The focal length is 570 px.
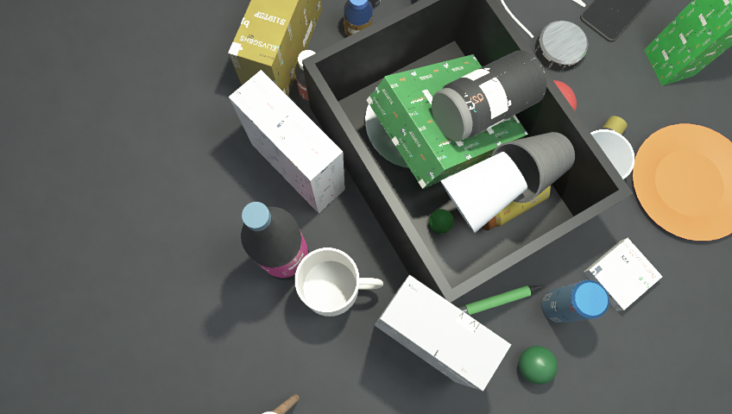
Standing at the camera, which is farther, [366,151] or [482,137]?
[482,137]

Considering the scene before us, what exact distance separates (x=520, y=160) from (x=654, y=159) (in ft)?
0.92

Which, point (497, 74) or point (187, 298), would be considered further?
point (187, 298)

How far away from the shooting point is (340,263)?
921 mm

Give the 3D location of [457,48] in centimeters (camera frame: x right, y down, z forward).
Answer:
(16.4, -28.2, 101.9)

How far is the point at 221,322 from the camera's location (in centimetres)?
89.8

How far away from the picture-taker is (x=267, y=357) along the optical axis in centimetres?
88.7

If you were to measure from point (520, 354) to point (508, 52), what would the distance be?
1.535 ft

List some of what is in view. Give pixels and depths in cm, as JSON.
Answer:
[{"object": "ball", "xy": [441, 221], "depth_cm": 90.2}, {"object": "cup", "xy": [547, 158], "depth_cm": 78.4}, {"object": "box", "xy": [443, 335], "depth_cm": 70.8}]

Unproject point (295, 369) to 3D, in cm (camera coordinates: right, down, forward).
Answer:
(-10.9, 25.1, 88.4)

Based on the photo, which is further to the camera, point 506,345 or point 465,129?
point 465,129

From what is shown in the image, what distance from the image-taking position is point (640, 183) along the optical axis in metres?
0.95

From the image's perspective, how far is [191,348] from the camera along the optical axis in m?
0.89

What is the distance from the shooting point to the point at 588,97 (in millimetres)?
1005

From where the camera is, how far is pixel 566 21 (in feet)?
3.28

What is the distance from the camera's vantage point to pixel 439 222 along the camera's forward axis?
2.961 feet

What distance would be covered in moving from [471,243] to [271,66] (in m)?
0.42

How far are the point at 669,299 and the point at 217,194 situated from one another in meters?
0.76
